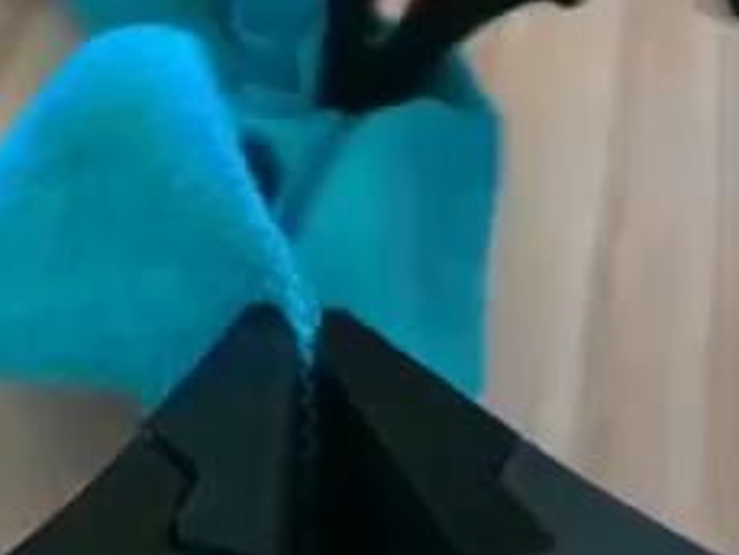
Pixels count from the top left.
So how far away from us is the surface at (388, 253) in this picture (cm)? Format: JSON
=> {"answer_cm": 27.0}
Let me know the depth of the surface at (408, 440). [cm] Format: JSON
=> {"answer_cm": 7.7}
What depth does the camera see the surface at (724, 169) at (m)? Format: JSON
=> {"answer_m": 0.374}
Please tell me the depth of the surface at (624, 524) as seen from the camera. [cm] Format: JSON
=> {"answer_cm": 6.7}
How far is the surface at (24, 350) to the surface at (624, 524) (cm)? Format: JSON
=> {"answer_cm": 6.4}
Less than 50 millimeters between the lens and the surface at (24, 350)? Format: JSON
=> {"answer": false}
